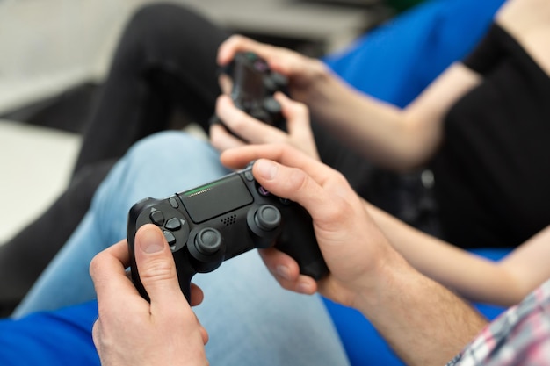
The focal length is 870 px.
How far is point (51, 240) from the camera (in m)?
0.98
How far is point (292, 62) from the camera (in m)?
1.00
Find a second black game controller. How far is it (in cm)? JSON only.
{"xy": [226, 226], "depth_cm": 67.1}
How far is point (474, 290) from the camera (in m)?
0.88
